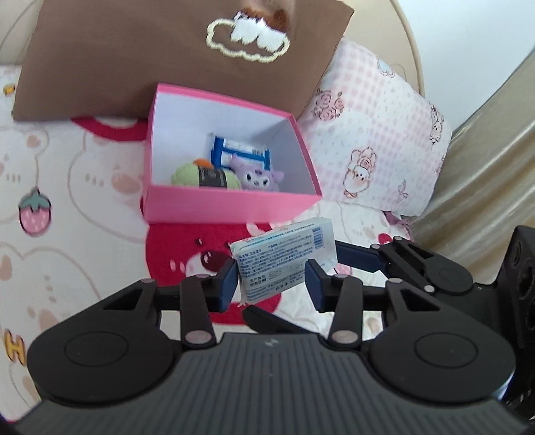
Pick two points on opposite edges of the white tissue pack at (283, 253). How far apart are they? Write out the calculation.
Actual span ≈ 3.9 cm
Endpoints: (276, 230), (294, 286)
Span in pixels = √((294 - 276)² + (286 - 230)²) = 59 px
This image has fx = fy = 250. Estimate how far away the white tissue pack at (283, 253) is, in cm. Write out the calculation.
Depth = focal length × actual span / span in pixels = 250 × 3.9 / 59 = 16.5 cm
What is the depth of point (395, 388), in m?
0.039
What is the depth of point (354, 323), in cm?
6.6
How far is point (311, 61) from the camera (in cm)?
43.0
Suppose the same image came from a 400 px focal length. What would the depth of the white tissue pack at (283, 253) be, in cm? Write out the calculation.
Depth = focal length × actual span / span in pixels = 400 × 3.9 / 59 = 26.4 cm
